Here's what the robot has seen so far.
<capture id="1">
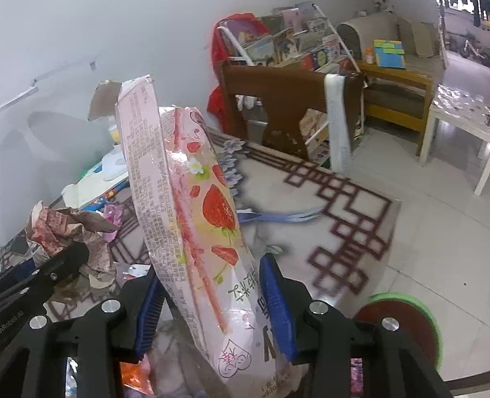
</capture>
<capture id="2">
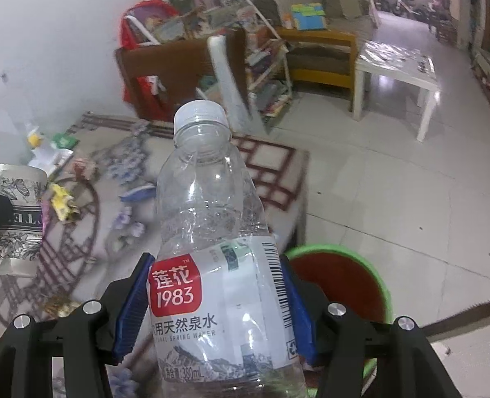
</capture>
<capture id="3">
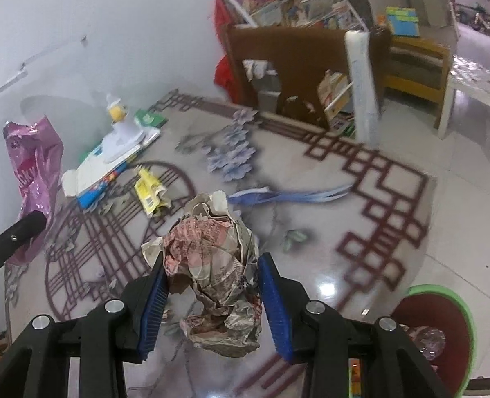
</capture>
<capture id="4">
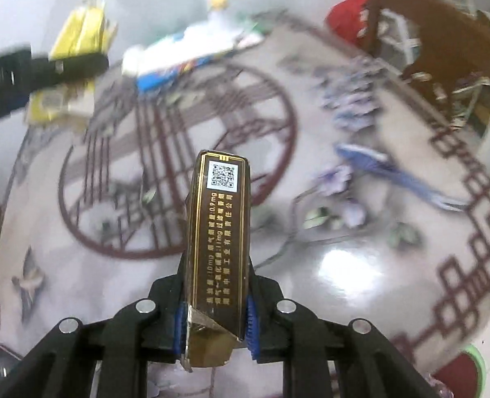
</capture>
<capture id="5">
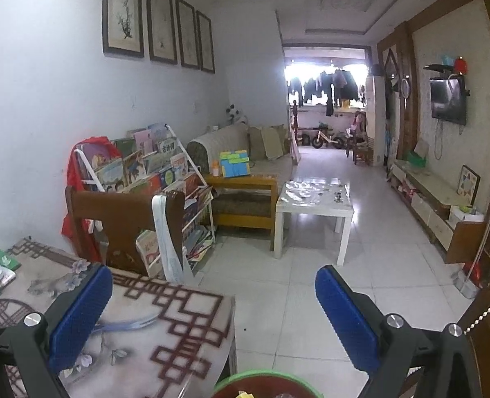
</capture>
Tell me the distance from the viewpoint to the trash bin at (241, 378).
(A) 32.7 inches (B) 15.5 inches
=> (B) 15.5 inches
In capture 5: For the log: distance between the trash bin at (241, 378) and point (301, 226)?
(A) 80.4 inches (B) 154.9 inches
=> (A) 80.4 inches
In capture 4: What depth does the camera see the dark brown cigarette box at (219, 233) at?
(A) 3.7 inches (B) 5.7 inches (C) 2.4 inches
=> (A) 3.7 inches
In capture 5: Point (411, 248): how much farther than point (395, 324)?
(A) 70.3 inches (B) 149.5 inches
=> (A) 70.3 inches
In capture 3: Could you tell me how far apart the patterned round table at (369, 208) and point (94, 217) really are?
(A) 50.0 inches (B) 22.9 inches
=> (B) 22.9 inches
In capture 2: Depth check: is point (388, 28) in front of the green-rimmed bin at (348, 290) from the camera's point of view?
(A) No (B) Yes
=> (A) No
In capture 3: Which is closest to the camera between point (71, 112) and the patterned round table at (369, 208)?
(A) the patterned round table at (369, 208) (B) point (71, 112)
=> (A) the patterned round table at (369, 208)
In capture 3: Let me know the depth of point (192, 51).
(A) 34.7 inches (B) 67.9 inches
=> (A) 34.7 inches
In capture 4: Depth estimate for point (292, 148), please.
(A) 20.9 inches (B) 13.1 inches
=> (B) 13.1 inches
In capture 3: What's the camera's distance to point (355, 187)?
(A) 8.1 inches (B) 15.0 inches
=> (B) 15.0 inches
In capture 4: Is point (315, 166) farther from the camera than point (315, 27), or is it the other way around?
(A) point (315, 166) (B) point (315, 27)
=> (B) point (315, 27)
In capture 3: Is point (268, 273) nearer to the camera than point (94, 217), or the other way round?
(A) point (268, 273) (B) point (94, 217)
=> (A) point (268, 273)
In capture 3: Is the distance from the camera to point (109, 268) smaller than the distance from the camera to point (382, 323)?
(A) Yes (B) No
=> (B) No
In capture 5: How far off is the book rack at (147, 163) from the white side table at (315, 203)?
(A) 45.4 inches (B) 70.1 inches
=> (A) 45.4 inches
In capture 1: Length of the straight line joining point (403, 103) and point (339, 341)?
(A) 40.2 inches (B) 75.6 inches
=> (B) 75.6 inches
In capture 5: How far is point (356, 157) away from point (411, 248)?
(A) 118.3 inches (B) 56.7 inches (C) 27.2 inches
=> (A) 118.3 inches
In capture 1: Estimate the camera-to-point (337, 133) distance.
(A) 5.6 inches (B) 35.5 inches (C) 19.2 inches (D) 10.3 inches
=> (C) 19.2 inches
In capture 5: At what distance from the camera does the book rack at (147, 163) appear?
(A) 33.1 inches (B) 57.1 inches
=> (B) 57.1 inches
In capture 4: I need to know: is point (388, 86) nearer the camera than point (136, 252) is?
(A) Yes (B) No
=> (B) No
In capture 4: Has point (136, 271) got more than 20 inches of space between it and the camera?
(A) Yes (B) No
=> (B) No
